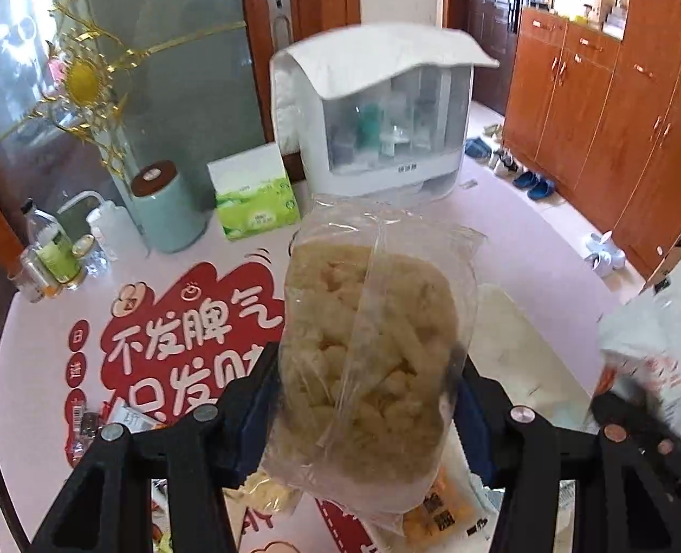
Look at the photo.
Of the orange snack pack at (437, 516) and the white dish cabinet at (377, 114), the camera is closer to the orange snack pack.
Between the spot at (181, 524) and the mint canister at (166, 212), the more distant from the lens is the mint canister at (166, 212).
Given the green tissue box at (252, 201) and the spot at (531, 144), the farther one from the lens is the spot at (531, 144).
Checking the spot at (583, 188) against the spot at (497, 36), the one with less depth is the spot at (583, 188).
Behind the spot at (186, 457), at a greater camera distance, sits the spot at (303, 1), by 13.2 inches.
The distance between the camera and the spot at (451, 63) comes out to 14.2 inches.
